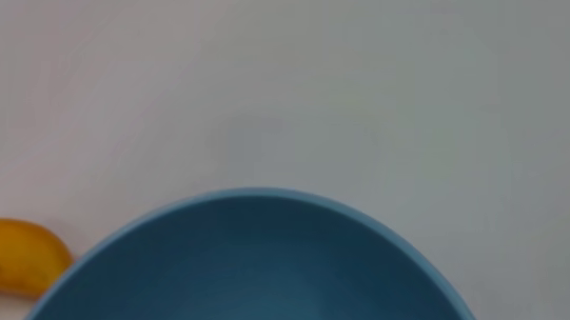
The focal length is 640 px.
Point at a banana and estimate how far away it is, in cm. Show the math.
Location: (30, 258)
Edges: (32, 223), (32, 296)
Size in the image = 296 - 223 = 73 px
Actual size ≈ 3.8 cm
Distance = focal length × actual size / size in the image = 640 × 3.8 / 73 = 33.3 cm
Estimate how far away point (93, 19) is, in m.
0.499
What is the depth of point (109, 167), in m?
0.390
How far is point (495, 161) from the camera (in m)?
0.366
